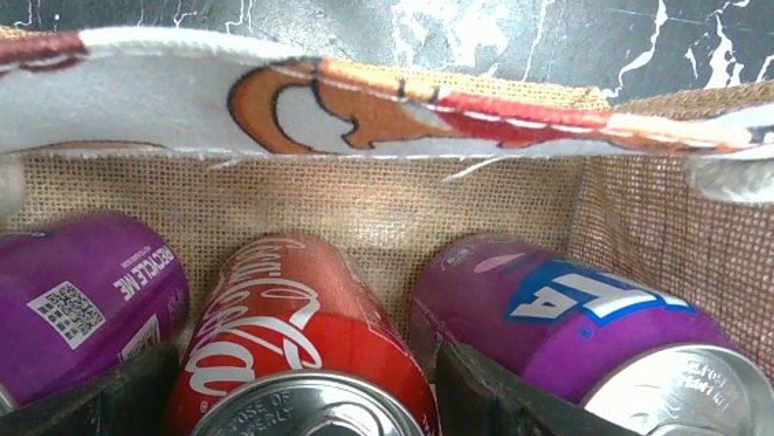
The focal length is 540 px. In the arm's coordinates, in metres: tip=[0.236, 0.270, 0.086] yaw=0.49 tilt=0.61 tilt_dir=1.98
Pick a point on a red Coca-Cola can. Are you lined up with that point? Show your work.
Red Coca-Cola can: pixel (297, 372)
Where the gripper would land if it went straight down: (307, 353)
Error right in the picture ≈ -0.003 m
Error up in the picture ≈ 0.013 m (as if seen from straight overhead; perspective puts the point's pixel below the landing spot)
Picture right, in the arm's axes = (cos(yaw), sin(yaw)) = (cos(0.49), sin(0.49)) = (0.882, 0.471)
Picture up, in the arm's axes = (-sin(yaw), cos(yaw)) = (-0.471, 0.882)
Move = error right × picture right + error up × picture up = -0.003 × (0.882, 0.471) + 0.013 × (-0.471, 0.882) = (-0.009, 0.010) m
Goal = tip + move = (0.236, 0.270) + (-0.009, 0.010) = (0.227, 0.280) m
Length of the move = √((-0.009)² + 0.010²) = 0.013 m
Lined up (within 0.02 m)? 0.013 < 0.02, so yes
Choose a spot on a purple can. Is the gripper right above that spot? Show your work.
Purple can: pixel (28, 318)
Where the gripper would land if it went straight down: (307, 353)
Error right in the picture ≈ -0.061 m
Error up in the picture ≈ 0.019 m
Picture right, in the arm's axes = (cos(yaw), sin(yaw)) = (cos(0.49), sin(0.49)) = (0.882, 0.471)
Picture up, in the arm's axes = (-sin(yaw), cos(yaw)) = (-0.471, 0.882)
Move = error right × picture right + error up × picture up = -0.061 × (0.882, 0.471) + 0.019 × (-0.471, 0.882) = (-0.063, -0.012) m
Goal = tip + move = (0.236, 0.270) + (-0.063, -0.012) = (0.173, 0.258) m
Length of the move = √((-0.063)² + (-0.012)²) = 0.064 m
Lined up (within 0.02 m)? 0.064 ≥ 0.02, so no
